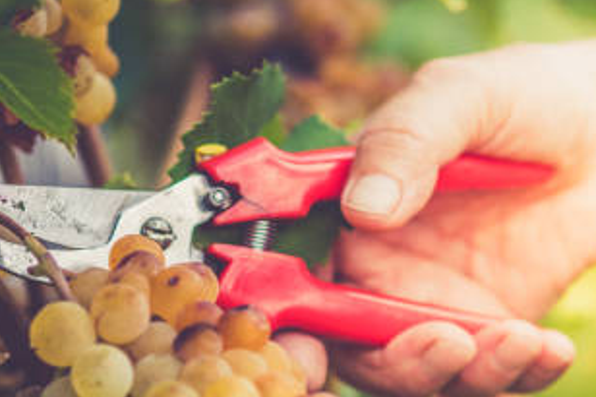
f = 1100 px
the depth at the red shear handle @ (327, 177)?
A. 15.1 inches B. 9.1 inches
A.
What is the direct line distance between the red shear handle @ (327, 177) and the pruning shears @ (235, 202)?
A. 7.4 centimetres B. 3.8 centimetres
B.
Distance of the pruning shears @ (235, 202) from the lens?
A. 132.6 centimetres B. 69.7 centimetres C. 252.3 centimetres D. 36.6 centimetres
D.
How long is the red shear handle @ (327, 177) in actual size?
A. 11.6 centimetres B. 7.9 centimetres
A.
